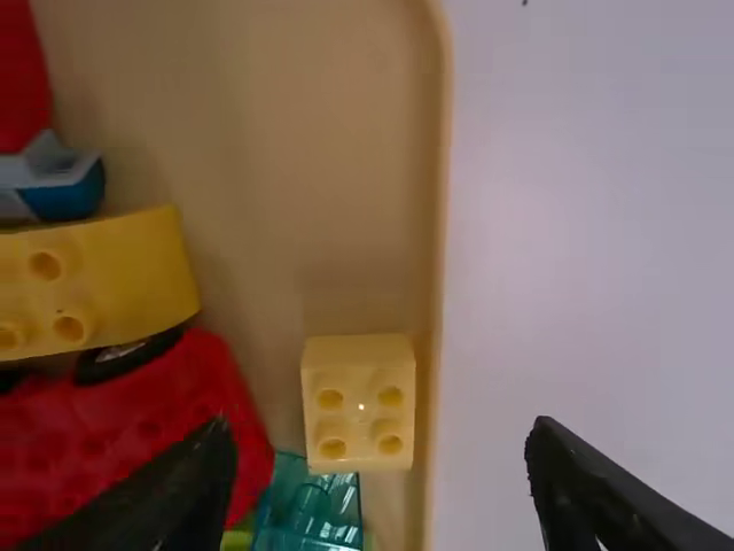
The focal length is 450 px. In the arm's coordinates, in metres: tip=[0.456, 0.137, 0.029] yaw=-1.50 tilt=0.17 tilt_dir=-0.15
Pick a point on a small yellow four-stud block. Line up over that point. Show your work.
Small yellow four-stud block: at (358, 403)
Where the gripper would land: (374, 370)
Offset right in the image: about -0.005 m
Offset up in the image: about -0.011 m
Image right, in the arm's axes = (cos(yaw), sin(yaw)) = (cos(-1.50), sin(-1.50)) = (0.071, -0.997)
Image up, in the arm's axes = (-sin(yaw), cos(yaw)) = (0.997, 0.071)
Move = offset right * image right + offset up * image up = -0.005 * (0.071, -0.997) + (-0.011) * (0.997, 0.071) = (-0.011, 0.004) m
Goal = tip + move = (0.456, 0.137) + (-0.011, 0.004) = (0.445, 0.141) m
Distance to move = sqrt((-0.011)^2 + 0.004^2) = 0.012 m
Lined up before moving (within 0.02 m)? 0.012 < 0.02, so yes
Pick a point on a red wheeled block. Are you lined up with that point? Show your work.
Red wheeled block: at (127, 436)
Where the gripper would land: (374, 370)
Offset right in the image: about -0.064 m
Offset up in the image: about -0.011 m
Image right, in the arm's axes = (cos(yaw), sin(yaw)) = (cos(-1.50), sin(-1.50)) = (0.071, -0.997)
Image up, in the arm's axes = (-sin(yaw), cos(yaw)) = (0.997, 0.071)
Move = offset right * image right + offset up * image up = -0.064 * (0.071, -0.997) + (-0.011) * (0.997, 0.071) = (-0.016, 0.063) m
Goal = tip + move = (0.456, 0.137) + (-0.016, 0.063) = (0.440, 0.200) m
Distance to move = sqrt((-0.016)^2 + 0.063^2) = 0.065 m
Lined up (within 0.02 m)? 0.065 >= 0.02, so no
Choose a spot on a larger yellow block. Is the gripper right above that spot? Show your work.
Larger yellow block: at (91, 282)
Where the gripper would land: (374, 370)
Offset right in the image: about -0.068 m
Offset up in the image: about 0.029 m
Image right, in the arm's axes = (cos(yaw), sin(yaw)) = (cos(-1.50), sin(-1.50)) = (0.071, -0.997)
Image up, in the arm's axes = (-sin(yaw), cos(yaw)) = (0.997, 0.071)
Move = offset right * image right + offset up * image up = -0.068 * (0.071, -0.997) + 0.029 * (0.997, 0.071) = (0.024, 0.070) m
Goal = tip + move = (0.456, 0.137) + (0.024, 0.070) = (0.480, 0.207) m
Distance to move = sqrt(0.024^2 + 0.070^2) = 0.074 m
Lined up (within 0.02 m)? 0.074 >= 0.02, so no
